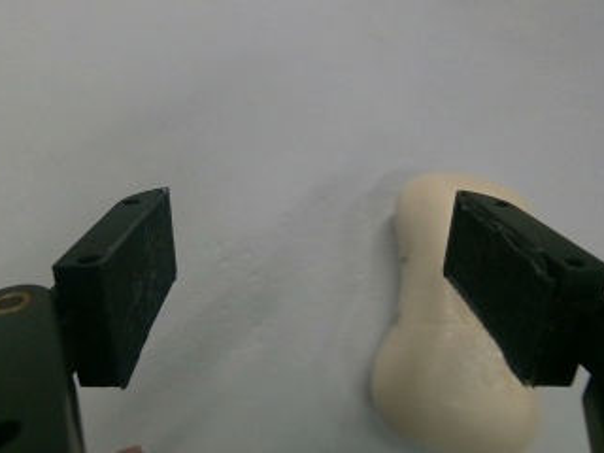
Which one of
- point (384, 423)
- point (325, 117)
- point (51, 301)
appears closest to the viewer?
point (51, 301)

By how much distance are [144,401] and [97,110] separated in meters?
0.119

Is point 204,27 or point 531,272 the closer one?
point 531,272

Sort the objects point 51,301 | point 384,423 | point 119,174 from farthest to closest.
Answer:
point 119,174, point 384,423, point 51,301

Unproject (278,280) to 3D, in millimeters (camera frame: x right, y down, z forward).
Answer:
(-9, 20, 155)

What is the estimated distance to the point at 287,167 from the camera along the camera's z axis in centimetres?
17.3

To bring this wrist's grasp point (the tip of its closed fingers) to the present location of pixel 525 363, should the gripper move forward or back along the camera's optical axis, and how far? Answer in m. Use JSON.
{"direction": "back", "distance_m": 0.029}

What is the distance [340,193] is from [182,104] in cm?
7.9

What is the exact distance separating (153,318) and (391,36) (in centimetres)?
18.2

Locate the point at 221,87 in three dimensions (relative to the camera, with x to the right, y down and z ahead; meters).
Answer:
(-0.036, -0.063, 0.183)

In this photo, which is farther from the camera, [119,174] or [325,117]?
[325,117]

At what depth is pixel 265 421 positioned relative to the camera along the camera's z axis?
0.136m

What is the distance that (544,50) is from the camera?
0.217m

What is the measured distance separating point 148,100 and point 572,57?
0.705 ft

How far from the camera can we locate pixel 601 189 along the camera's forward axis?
0.620 feet

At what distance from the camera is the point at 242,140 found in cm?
17.5

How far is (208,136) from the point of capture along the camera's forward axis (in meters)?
0.173

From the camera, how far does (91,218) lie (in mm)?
154

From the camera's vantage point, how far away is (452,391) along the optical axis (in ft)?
0.386

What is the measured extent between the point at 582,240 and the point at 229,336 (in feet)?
0.499

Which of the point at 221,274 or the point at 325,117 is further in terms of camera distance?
the point at 325,117

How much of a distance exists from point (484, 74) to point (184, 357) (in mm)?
190

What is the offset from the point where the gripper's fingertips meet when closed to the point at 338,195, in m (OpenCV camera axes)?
(0.015, -0.008, 0.063)

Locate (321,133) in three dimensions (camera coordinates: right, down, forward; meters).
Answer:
(0.008, -0.041, 0.181)

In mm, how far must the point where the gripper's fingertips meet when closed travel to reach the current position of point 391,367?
58

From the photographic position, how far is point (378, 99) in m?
0.192

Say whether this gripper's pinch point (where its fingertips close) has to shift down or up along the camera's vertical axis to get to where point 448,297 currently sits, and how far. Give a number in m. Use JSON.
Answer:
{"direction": "down", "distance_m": 0.027}
